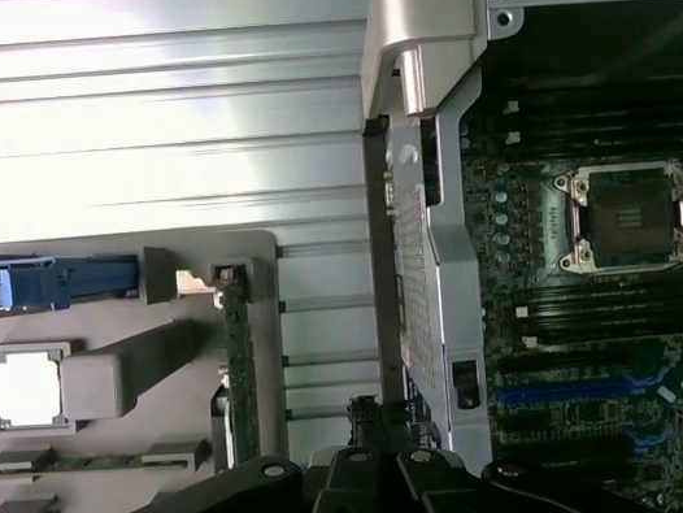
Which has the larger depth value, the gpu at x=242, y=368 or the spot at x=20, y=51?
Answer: spot at x=20, y=51
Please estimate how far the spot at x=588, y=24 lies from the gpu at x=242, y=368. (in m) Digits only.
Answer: 0.255
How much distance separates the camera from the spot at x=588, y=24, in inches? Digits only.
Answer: 9.1
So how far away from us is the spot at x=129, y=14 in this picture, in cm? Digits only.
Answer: 36.9
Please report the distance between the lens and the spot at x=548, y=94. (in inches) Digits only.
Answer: 13.6
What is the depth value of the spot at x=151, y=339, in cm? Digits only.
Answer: 28.6
